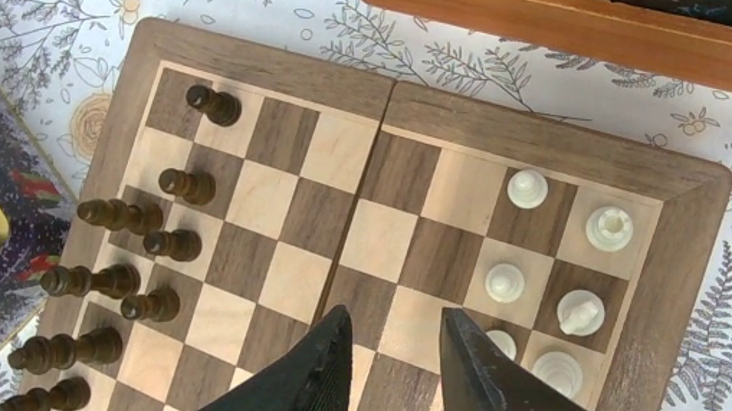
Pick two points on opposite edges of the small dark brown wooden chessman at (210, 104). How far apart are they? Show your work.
Real size: about 2.7 cm
Opposite edges: (185, 95), (239, 115)
Apparent size = sqrt((239 - 185)^2 + (115 - 95)^2) = 58 px
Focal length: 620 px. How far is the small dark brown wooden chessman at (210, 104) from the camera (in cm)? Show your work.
Depth = focal length * real size / apparent size = 620 * 2.7 / 58 = 28.9 cm
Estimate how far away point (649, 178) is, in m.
0.244
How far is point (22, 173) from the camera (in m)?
0.321
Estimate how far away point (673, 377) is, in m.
0.261
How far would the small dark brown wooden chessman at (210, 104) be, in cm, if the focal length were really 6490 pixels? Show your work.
Depth = focal length * real size / apparent size = 6490 * 2.7 / 58 = 302.1 cm
